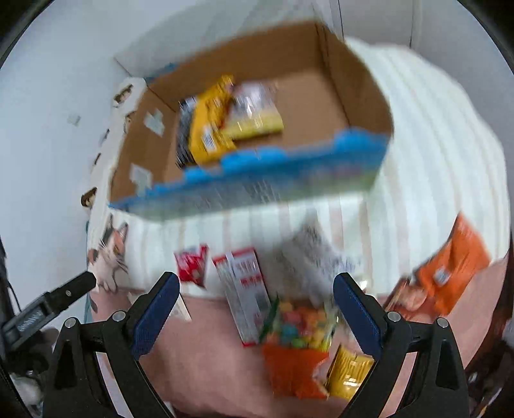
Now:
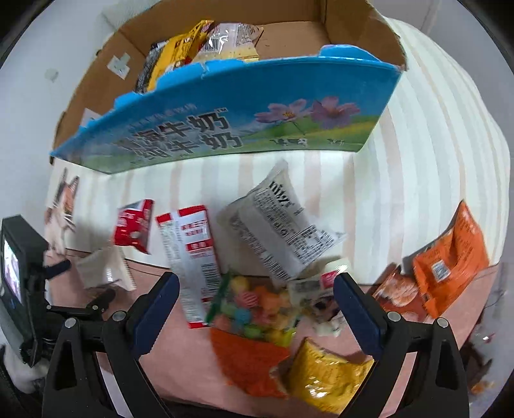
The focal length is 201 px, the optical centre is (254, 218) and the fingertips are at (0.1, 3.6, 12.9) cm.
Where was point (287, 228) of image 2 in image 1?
[320, 259]
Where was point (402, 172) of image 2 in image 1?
[405, 205]
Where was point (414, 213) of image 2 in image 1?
[416, 235]
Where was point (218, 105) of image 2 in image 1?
[264, 178]
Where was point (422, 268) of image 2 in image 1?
[428, 275]
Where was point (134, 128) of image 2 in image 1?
[198, 194]
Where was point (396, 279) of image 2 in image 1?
[408, 288]
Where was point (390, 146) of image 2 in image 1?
[393, 184]
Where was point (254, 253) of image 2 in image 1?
[296, 282]
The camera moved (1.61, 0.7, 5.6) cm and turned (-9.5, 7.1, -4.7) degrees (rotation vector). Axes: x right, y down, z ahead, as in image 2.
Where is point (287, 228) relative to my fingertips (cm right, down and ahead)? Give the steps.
Match in image 1: (320, 259)
Lens distortion: small
Corrected for the turn = (320, 259) rotated by (9.5, -7.1, 4.7) degrees = (290, 228)
Disparity in x = 290 - 287 = 3 px, too small to triangulate
Estimated depth ≈ 17.2 cm
Right of the camera = (x - centre x) * depth / focal length = (287 - 254) * 17.2 / 201 = 2.8 cm
Down from the camera = (y - centre y) * depth / focal length = (228 - 218) * 17.2 / 201 = 0.9 cm
Offset = (right, down, depth) - fingertips = (2.8, 0.9, 17.2) - (0.1, 3.6, 12.9) = (2.7, -2.7, 4.3) cm
Between the fingers? no
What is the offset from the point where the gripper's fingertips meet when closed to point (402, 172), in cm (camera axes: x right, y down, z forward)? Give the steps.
Match in image 1: (405, 205)
Lens distortion: too large to triangulate
Estimated depth ≈ 14.1 cm
Right of the camera ≈ 13.4 cm
Down from the camera ≈ -4.1 cm
Offset = (right, down, depth) - fingertips = (13.4, -4.1, 14.1) - (0.1, 3.6, 12.9) = (13.3, -7.7, 1.2) cm
Between the fingers? no
